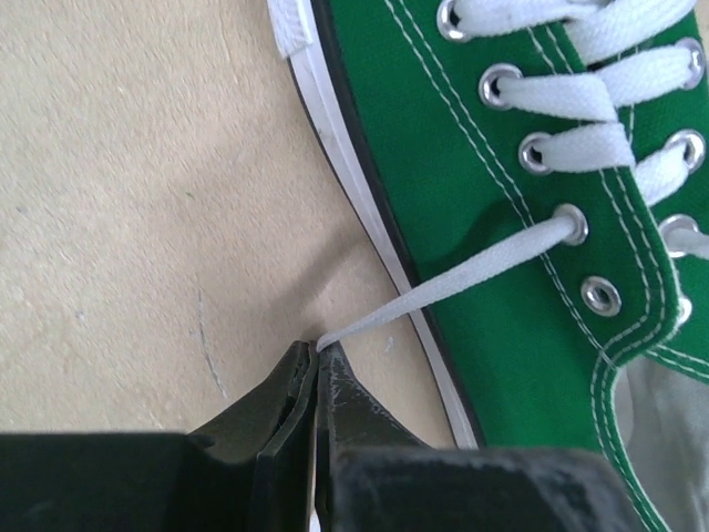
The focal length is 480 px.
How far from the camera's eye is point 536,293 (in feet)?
0.38

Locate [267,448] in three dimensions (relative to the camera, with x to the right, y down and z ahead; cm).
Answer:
(-1.2, 2.6, 6.7)

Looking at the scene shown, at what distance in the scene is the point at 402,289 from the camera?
0.441 feet

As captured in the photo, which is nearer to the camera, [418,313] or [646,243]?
[646,243]

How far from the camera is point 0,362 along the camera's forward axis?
0.13 meters

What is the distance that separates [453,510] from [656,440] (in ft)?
0.45

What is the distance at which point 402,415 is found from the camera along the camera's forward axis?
17.0 centimetres

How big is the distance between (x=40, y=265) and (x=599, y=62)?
14.3 centimetres

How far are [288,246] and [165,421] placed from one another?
0.07 metres

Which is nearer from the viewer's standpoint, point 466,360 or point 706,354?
point 706,354

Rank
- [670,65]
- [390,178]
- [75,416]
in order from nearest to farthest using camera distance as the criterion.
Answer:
[670,65]
[390,178]
[75,416]

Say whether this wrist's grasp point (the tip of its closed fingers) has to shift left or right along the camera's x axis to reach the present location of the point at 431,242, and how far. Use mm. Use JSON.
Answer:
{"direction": "right", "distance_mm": 30}

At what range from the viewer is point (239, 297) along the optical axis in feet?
0.47

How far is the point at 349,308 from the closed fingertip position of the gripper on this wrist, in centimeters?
1.7

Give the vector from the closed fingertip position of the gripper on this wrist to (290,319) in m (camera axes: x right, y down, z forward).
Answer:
(-0.009, -0.010, 0.001)

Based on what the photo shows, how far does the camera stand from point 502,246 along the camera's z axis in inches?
4.24

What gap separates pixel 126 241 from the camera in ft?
0.42

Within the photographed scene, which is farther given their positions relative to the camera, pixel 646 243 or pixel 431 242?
pixel 431 242

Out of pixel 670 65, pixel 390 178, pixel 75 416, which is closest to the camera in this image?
pixel 670 65

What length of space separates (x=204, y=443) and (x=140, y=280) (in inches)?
3.15

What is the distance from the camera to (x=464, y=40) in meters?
0.10

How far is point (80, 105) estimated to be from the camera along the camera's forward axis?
0.12 m

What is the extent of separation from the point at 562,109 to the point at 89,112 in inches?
4.39

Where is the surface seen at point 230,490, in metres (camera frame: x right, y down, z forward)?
(-0.012, 0.021, 0.044)

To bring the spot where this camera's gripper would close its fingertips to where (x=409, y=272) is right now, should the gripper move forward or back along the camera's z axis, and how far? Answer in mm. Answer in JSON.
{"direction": "back", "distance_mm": 22}

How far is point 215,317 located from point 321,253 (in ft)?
0.12

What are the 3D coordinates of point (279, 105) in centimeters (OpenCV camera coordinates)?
(-2.1, -4.4, 13.0)
